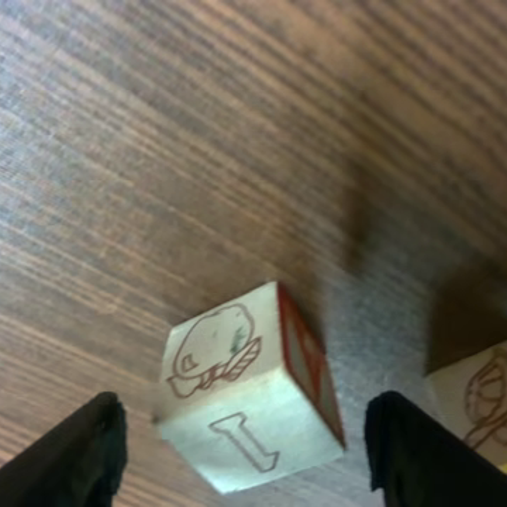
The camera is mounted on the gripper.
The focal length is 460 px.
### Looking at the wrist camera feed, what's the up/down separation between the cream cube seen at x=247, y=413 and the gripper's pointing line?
0.005 m up

